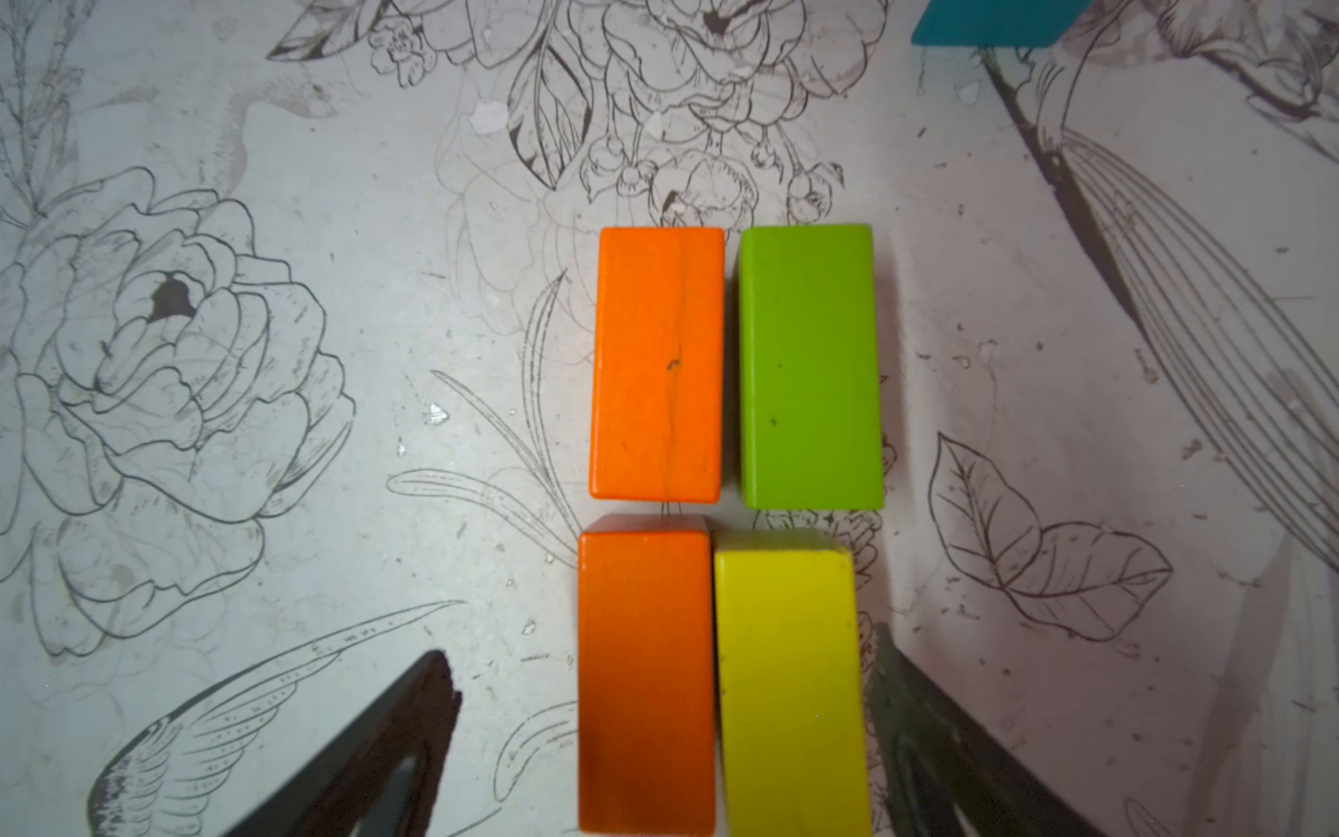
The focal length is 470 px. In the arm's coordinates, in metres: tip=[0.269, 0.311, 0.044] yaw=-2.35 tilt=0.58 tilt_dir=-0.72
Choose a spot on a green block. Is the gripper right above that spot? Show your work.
Green block: at (806, 268)
Going straight down, the gripper lands at: (661, 664)
Offset right in the picture: about 0.033 m
Offset up in the picture: about 0.082 m
Picture right, in the arm's axes = (cos(yaw), sin(yaw)) = (cos(-2.35), sin(-2.35)) = (-0.703, -0.711)
Picture up, in the arm's axes = (-sin(yaw), cos(yaw)) = (0.711, -0.703)
Move = offset right * picture right + offset up * picture up = 0.033 * (-0.703, -0.711) + 0.082 * (0.711, -0.703) = (0.035, -0.081) m
Goal = tip + move = (0.269, 0.311) + (0.035, -0.081) = (0.304, 0.230) m
Length of the move = sqrt(0.035^2 + (-0.081)^2) = 0.088 m
Lined up (within 0.02 m)? 0.088 >= 0.02, so no
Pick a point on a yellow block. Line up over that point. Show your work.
Yellow block: at (788, 640)
Going straight down, the gripper lands at: (661, 664)
Offset right in the picture: about 0.028 m
Offset up in the picture: about 0.006 m
Picture right, in the arm's axes = (cos(yaw), sin(yaw)) = (cos(-2.35), sin(-2.35)) = (-0.703, -0.711)
Picture up, in the arm's axes = (-sin(yaw), cos(yaw)) = (0.711, -0.703)
Move = offset right * picture right + offset up * picture up = 0.028 * (-0.703, -0.711) + 0.006 * (0.711, -0.703) = (-0.015, -0.024) m
Goal = tip + move = (0.269, 0.311) + (-0.015, -0.024) = (0.254, 0.287) m
Length of the move = sqrt((-0.015)^2 + (-0.024)^2) = 0.028 m
Already lined up (within 0.02 m)? 0.028 >= 0.02, so no
